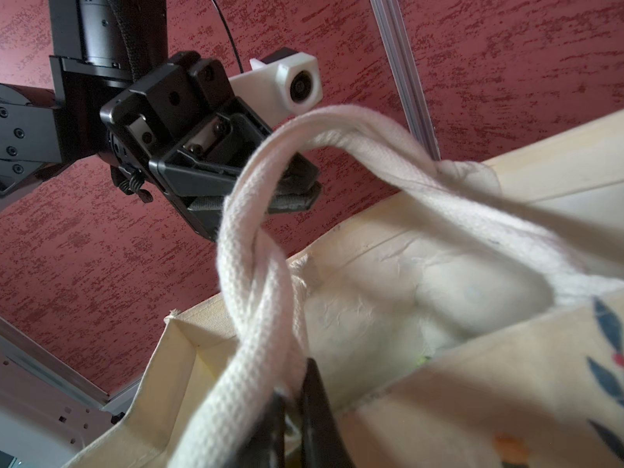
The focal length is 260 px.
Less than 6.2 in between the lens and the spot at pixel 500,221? Yep
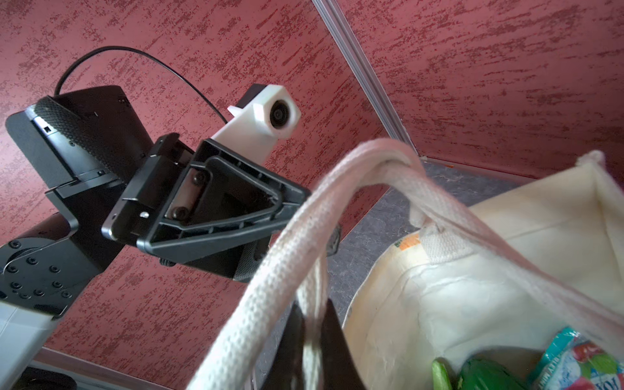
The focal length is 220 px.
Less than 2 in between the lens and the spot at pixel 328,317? Nope
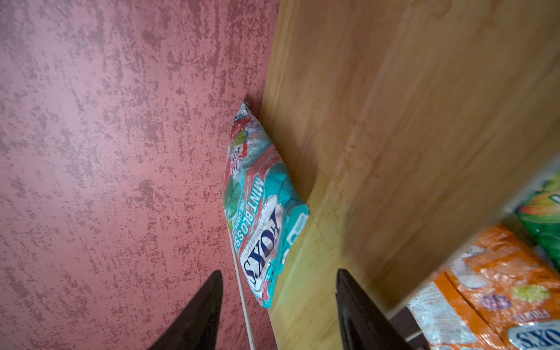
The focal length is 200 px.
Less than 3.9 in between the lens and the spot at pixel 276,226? Nope
